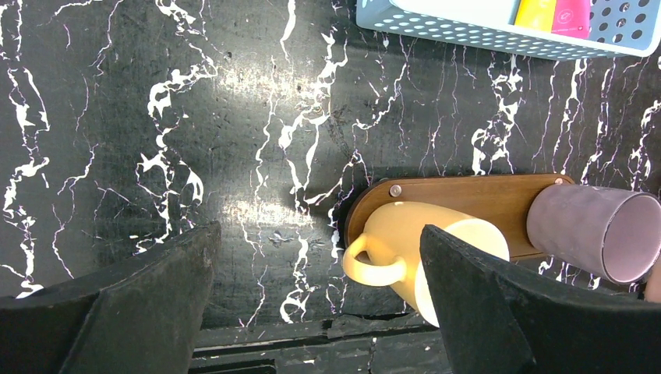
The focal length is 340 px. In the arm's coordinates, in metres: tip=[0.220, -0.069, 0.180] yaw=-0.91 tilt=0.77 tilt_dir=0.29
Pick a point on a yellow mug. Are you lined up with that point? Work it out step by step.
Yellow mug: at (389, 239)
Going straight down, the gripper lands at: (259, 180)
Gap right in the image: about 0.081 m
Gap up in the image: about -0.035 m
Image right, in the arm's axes = (cos(yaw), sin(yaw)) = (cos(-0.91), sin(-0.91)) = (0.614, -0.790)
Image up, in the arm's axes = (-sin(yaw), cos(yaw)) = (0.790, 0.614)
Move = gap right * image right + gap up * image up = 0.081 * (0.614, -0.790) + (-0.035) * (0.790, 0.614) = (0.022, -0.085) m
New position = tip + move = (0.220, -0.069) + (0.022, -0.085) = (0.242, -0.154) m
Distance to move = sqrt(0.022^2 + (-0.085)^2) = 0.088 m
Lined up (within 0.02 m)? 0.088 >= 0.02, so no
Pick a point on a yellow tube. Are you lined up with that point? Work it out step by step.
Yellow tube: at (531, 19)
Going straight down, the gripper lands at: (259, 180)
Gap right in the image: about 0.278 m
Gap up in the image: about 0.160 m
Image right, in the arm's axes = (cos(yaw), sin(yaw)) = (cos(-0.91), sin(-0.91)) = (0.614, -0.790)
Image up, in the arm's axes = (-sin(yaw), cos(yaw)) = (0.790, 0.614)
Move = gap right * image right + gap up * image up = 0.278 * (0.614, -0.790) + 0.160 * (0.790, 0.614) = (0.297, -0.121) m
New position = tip + move = (0.220, -0.069) + (0.297, -0.121) = (0.517, -0.190) m
Distance to move = sqrt(0.297^2 + (-0.121)^2) = 0.321 m
Lined up (within 0.02 m)? 0.321 >= 0.02, so no
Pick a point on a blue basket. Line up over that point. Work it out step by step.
Blue basket: at (625, 21)
Going straight down, the gripper lands at: (259, 180)
Gap right in the image: about 0.356 m
Gap up in the image: about 0.155 m
Image right, in the arm's axes = (cos(yaw), sin(yaw)) = (cos(-0.91), sin(-0.91)) = (0.614, -0.790)
Image up, in the arm's axes = (-sin(yaw), cos(yaw)) = (0.790, 0.614)
Move = gap right * image right + gap up * image up = 0.356 * (0.614, -0.790) + 0.155 * (0.790, 0.614) = (0.341, -0.186) m
New position = tip + move = (0.220, -0.069) + (0.341, -0.186) = (0.561, -0.255) m
Distance to move = sqrt(0.341^2 + (-0.186)^2) = 0.388 m
Lined up before moving (within 0.02 m)? 0.388 >= 0.02, so no
